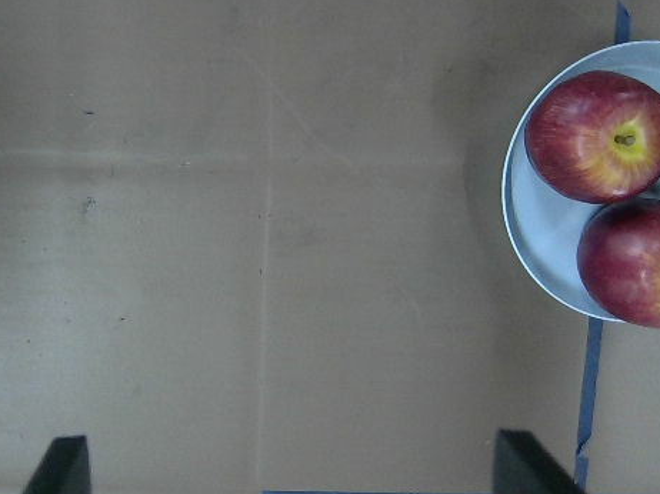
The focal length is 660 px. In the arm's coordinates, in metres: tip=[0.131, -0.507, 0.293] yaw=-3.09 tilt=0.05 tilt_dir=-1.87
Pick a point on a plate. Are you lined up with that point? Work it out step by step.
Plate: pixel (545, 223)
Going straight down, the gripper lands at: (253, 273)
Gap right in the picture ≈ 0.196 m
Gap up in the picture ≈ 0.029 m
Picture right, in the arm's axes = (cos(yaw), sin(yaw)) = (cos(-3.09), sin(-3.09)) = (-0.999, -0.052)
Picture up, in the arm's axes = (-sin(yaw), cos(yaw)) = (0.052, -0.999)
Move = gap right · picture right + gap up · picture up = 0.196 · (-0.999, -0.052) + 0.029 · (0.052, -0.999) = (-0.194, -0.039) m
Target = tip + move = (0.131, -0.507) + (-0.194, -0.039) = (-0.063, -0.546) m
Length of the move = √((-0.194)² + (-0.039)²) = 0.198 m
Lined up (within 0.02 m)? 0.198 ≥ 0.02, so no
